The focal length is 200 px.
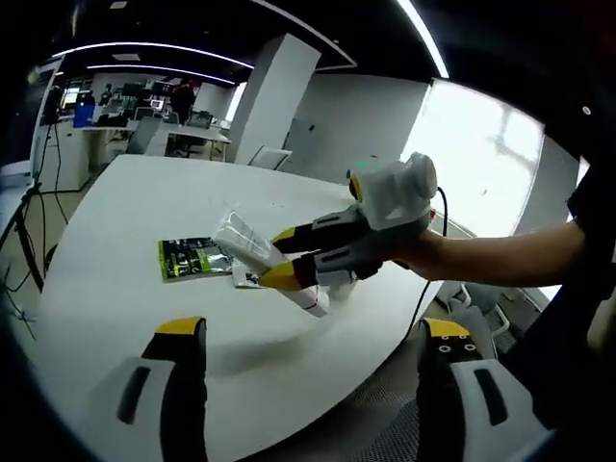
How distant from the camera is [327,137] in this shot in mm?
3250

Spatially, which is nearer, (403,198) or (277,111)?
(403,198)

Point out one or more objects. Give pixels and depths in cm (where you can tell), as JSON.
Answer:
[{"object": "tube", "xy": [248, 241], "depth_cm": 21.0}, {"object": "green sachet", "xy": [194, 258], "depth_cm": 34.3}, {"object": "white round table", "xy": [115, 289]}]

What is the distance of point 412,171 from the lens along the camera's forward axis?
0.465ft

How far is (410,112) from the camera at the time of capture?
228.7 cm

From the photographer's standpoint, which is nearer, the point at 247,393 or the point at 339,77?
the point at 247,393

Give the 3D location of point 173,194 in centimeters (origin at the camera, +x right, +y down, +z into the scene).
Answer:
(-43.7, -11.3, 52.6)

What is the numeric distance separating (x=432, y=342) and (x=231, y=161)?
124.64 inches

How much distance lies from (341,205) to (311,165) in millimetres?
2598

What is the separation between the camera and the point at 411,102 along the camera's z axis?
2250 mm

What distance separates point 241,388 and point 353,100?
3.660m

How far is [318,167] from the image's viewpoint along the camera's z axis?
11.212ft

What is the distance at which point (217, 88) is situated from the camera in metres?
4.476

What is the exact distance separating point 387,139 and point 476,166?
1.327 metres

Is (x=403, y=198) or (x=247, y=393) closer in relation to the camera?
(x=403, y=198)

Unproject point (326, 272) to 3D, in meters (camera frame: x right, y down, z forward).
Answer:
(0.013, 0.039, 0.186)

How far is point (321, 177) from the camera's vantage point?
3380mm

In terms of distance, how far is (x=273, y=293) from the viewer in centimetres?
36.1
